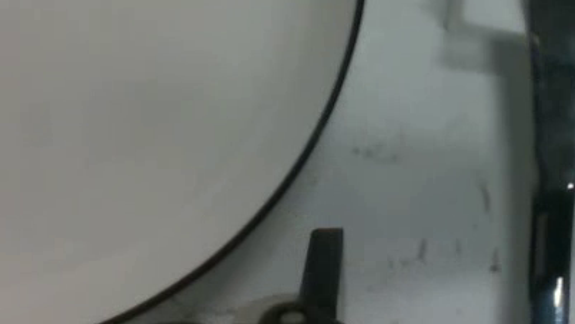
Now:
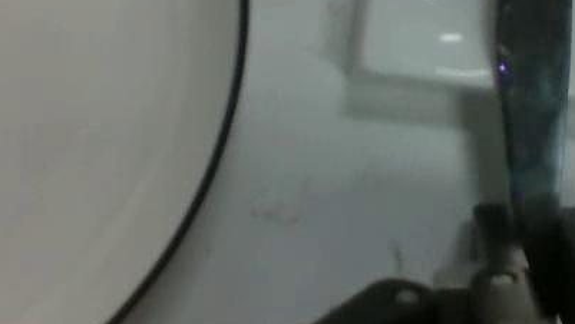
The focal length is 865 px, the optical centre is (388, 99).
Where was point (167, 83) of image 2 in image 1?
[284, 29]
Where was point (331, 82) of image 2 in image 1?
[430, 35]
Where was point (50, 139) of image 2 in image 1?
[179, 76]
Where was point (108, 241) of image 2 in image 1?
[229, 168]
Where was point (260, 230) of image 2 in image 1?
[361, 166]
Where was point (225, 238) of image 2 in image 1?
[330, 173]
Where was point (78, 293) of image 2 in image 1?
[203, 212]
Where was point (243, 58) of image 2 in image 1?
[359, 5]
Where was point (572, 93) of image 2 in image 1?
out of view
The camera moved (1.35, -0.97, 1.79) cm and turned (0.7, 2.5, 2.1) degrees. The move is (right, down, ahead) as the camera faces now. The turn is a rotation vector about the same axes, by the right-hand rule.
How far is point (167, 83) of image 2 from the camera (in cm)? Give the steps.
In image 1: (284, 29)
Lens distortion: small
Corrected for the turn = (284, 29) rotated by (-0.7, -2.5, -2.1) degrees = (243, 44)
Shift in x = 243 - 167 = 76 px
Pixels from centre = 243 - 388 = -145 px
Depth = (focal length * move right - pixels from centre * move ahead) / shift = (865 * 1.35 - (-145) * 1.79) / 76 = (1167.75 - (-259.55)) / 76 = 1427.3 / 76 = 18.8 cm
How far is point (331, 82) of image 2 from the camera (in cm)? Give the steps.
In image 1: (430, 35)
Lens distortion: small
Corrected for the turn = (430, 35) rotated by (-0.7, -2.5, -2.1) degrees = (390, 45)
Shift in x = 390 - 331 = 59 px
Pixels from centre = 390 - 388 = 2 px
Depth = (focal length * move right - pixels from centre * move ahead) / shift = (865 * 1.35 - 2 * 1.79) / 59 = (1167.75 - 3.58) / 59 = 1164.17 / 59 = 19.7 cm
